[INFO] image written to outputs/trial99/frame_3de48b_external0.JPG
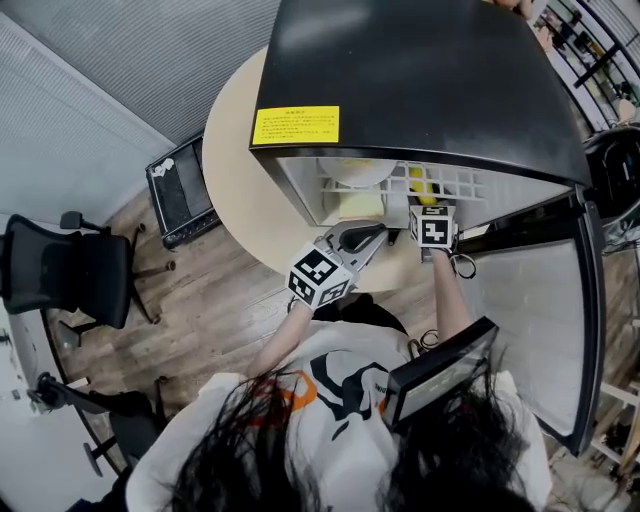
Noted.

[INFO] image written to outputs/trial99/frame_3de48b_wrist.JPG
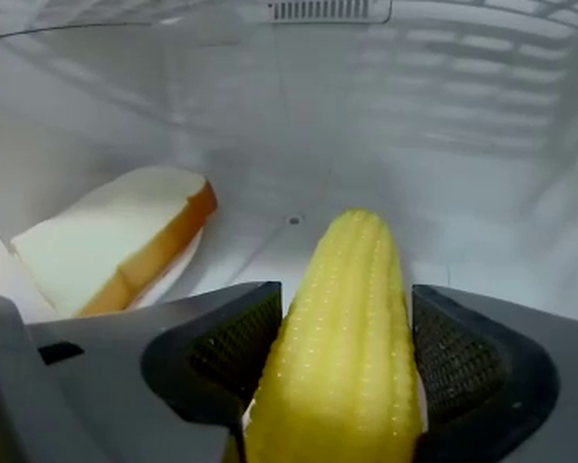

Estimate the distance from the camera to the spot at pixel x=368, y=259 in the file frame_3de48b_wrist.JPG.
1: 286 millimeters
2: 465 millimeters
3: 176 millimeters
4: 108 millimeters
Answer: 4
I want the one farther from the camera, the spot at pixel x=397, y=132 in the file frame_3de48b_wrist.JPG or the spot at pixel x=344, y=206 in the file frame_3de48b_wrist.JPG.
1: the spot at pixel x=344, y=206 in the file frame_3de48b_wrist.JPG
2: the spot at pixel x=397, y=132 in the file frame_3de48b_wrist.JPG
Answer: 1
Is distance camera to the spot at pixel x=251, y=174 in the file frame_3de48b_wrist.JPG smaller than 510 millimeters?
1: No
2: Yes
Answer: 2
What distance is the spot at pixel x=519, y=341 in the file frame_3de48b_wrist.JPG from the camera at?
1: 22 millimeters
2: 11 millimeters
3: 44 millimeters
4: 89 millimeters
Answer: 3
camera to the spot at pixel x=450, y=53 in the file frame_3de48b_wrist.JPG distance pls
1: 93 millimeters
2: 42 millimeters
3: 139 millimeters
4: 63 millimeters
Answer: 1
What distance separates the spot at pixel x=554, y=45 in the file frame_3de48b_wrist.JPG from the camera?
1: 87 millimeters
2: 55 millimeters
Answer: 2
